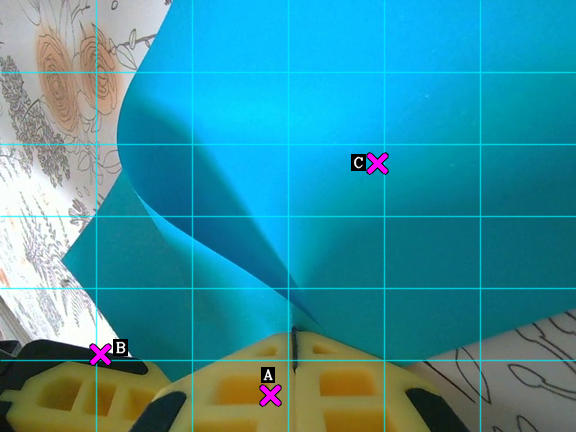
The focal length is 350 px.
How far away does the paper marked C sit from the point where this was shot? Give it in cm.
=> 6.3
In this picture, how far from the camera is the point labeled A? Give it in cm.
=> 6.1
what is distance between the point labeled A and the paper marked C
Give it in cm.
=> 4.5
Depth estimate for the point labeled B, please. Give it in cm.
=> 12.0
